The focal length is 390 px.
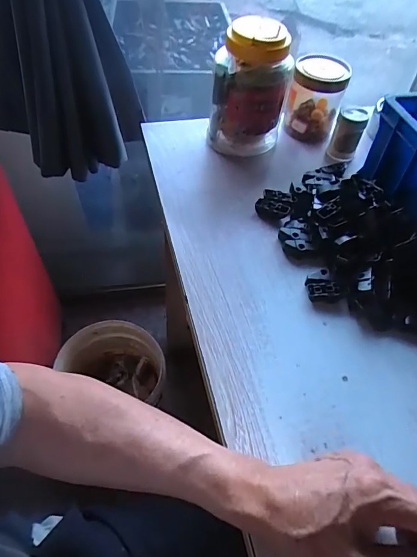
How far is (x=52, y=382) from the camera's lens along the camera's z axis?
0.326 metres

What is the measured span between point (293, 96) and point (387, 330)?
410 millimetres

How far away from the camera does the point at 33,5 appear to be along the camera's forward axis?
1.544 ft

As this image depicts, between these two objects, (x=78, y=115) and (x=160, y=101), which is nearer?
(x=78, y=115)

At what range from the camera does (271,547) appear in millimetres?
275

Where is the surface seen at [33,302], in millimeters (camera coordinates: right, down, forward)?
(-478, 65, 1060)

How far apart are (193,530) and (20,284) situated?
78.0cm

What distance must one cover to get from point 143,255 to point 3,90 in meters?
0.739

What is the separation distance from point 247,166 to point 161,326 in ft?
2.621

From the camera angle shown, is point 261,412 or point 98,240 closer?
point 261,412

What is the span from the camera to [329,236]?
48.2 centimetres

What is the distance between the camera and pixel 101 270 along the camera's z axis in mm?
1371

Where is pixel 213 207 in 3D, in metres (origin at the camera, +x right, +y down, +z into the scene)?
(0.007, -0.101, 0.552)

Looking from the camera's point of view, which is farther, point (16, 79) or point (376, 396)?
point (16, 79)

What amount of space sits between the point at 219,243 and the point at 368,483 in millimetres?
323

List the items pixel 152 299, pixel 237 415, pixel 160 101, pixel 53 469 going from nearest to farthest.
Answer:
1. pixel 53 469
2. pixel 237 415
3. pixel 160 101
4. pixel 152 299

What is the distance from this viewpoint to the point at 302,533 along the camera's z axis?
263mm

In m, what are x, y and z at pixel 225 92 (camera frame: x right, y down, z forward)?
(0.024, -0.268, 0.559)

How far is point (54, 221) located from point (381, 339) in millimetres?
1111

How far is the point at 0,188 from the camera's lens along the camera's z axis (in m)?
0.862

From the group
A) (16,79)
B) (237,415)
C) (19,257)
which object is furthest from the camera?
(19,257)

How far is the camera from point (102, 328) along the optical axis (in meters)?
1.020

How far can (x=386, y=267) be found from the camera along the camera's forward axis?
44.6 centimetres
